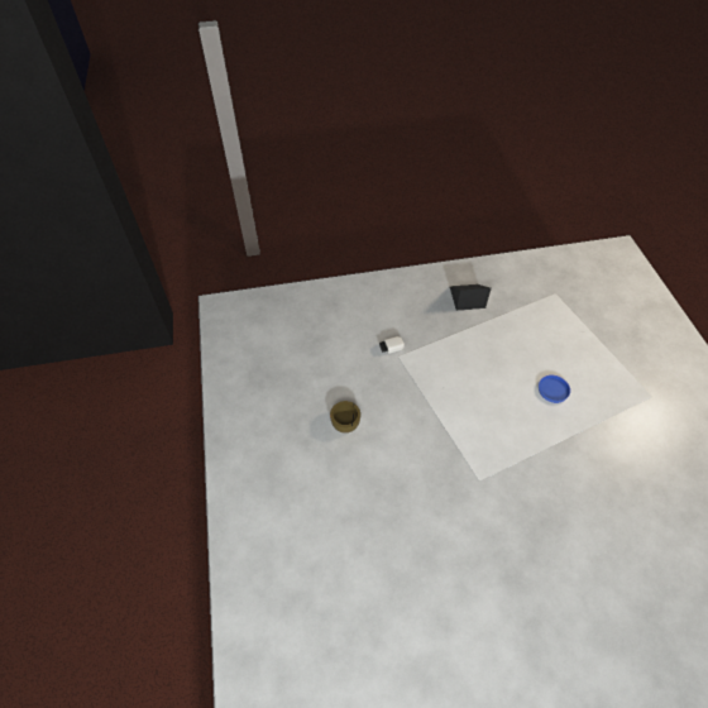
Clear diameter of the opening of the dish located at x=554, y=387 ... 48 mm
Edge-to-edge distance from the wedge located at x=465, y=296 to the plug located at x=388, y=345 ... 127 mm
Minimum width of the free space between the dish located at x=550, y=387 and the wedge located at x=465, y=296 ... 173 mm
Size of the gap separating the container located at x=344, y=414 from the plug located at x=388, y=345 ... 121 mm
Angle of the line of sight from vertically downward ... 36°
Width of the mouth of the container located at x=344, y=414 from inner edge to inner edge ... 38 mm
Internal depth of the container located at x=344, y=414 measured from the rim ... 20 mm
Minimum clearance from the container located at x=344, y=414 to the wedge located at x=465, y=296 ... 280 mm
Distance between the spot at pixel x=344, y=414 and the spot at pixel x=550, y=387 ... 342 mm
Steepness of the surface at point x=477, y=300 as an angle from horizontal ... 90°
